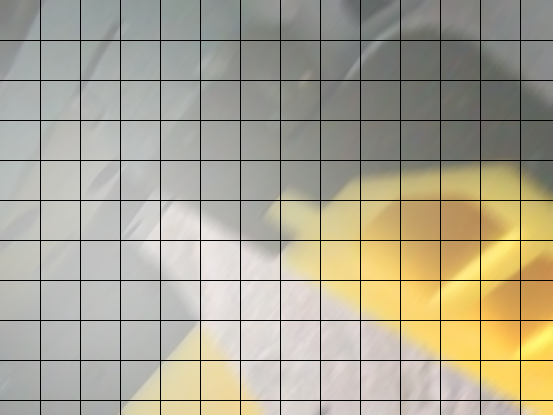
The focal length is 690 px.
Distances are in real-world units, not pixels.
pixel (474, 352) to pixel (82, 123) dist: 4 cm.
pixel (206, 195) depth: 6 cm.
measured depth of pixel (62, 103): 6 cm.
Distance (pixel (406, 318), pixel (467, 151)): 2 cm.
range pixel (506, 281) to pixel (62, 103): 4 cm.
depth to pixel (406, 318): 6 cm.
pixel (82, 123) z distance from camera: 6 cm.
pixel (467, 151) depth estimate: 5 cm.
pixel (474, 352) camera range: 6 cm.
